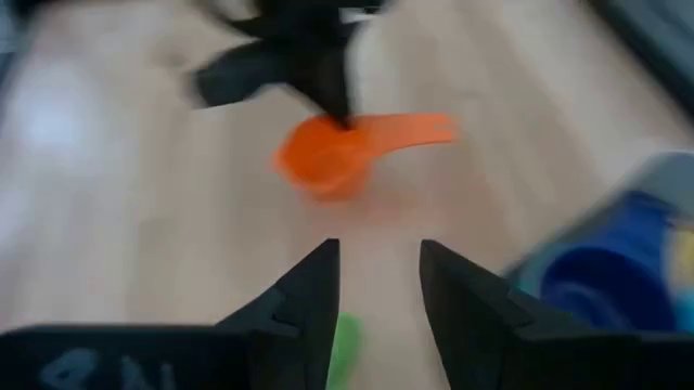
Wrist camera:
The estimated depth of the point at (374, 263) from the camera is 288 mm.
As for the point at (439, 126) and the point at (545, 130), the farther away is the point at (545, 130).
The actual distance between the point at (545, 130) and the point at (158, 191) is close to 383 mm.
Between the point at (574, 356) and the point at (648, 298), the greater distance from the camera belongs to the point at (648, 298).
Measured from the camera, the point at (158, 191) is 344 mm away.
